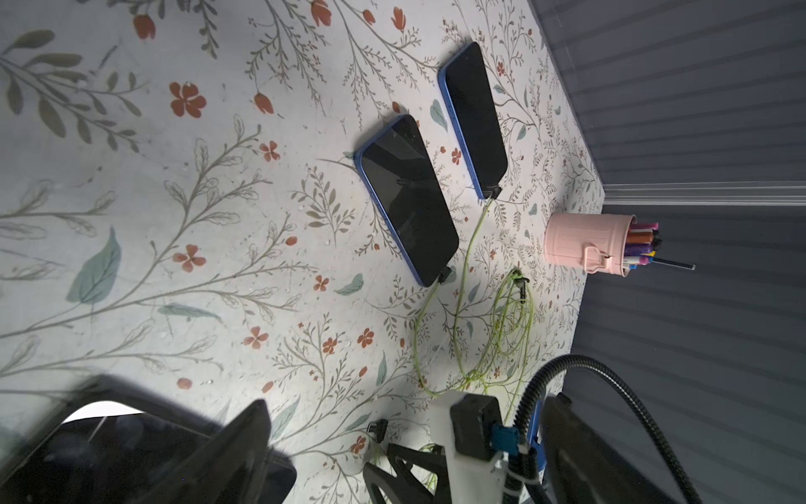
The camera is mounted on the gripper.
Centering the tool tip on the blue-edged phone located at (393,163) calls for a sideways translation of 0.008 m left.
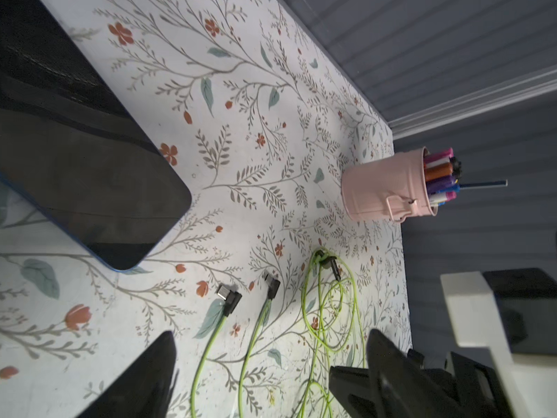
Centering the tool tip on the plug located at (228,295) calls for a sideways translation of 0.034 m left.
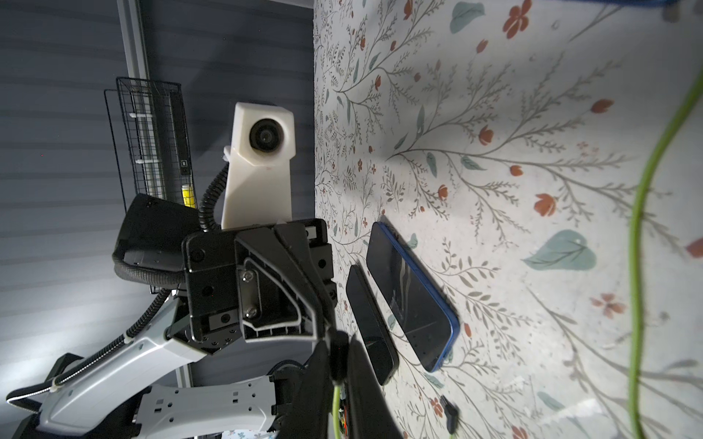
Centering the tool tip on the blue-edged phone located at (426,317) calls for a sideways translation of 0.075 m right.
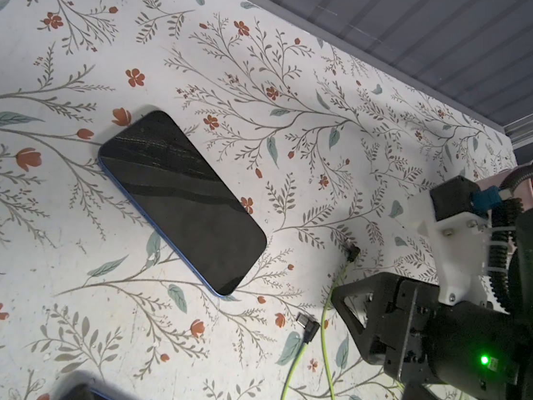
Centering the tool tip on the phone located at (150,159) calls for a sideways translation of 0.075 m left.
